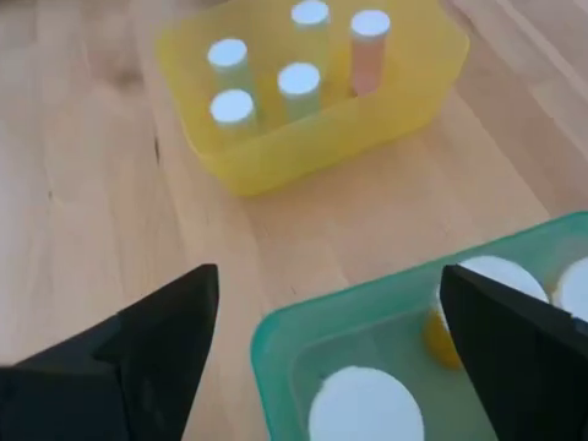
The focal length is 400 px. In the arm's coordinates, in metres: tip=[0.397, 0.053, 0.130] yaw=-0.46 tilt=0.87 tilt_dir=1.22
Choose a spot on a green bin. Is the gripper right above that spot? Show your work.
Green bin: at (311, 320)
Where the gripper would land: (348, 366)
Error right in the picture ≈ -0.020 m
Error up in the picture ≈ 0.028 m
Picture right, in the arm's axes = (cos(yaw), sin(yaw)) = (cos(-0.46), sin(-0.46)) = (0.896, -0.444)
Picture up, in the arm's axes = (-sin(yaw), cos(yaw)) = (0.444, 0.896)
Move = error right · picture right + error up · picture up = -0.020 · (0.896, -0.444) + 0.028 · (0.444, 0.896) = (-0.005, 0.034) m
Goal = tip + move = (0.397, 0.053) + (-0.005, 0.034) = (0.392, 0.087) m
Distance to move = √((-0.005)² + 0.034²) = 0.034 m
Lined up (within 0.02 m)? 0.034 ≥ 0.02, so no
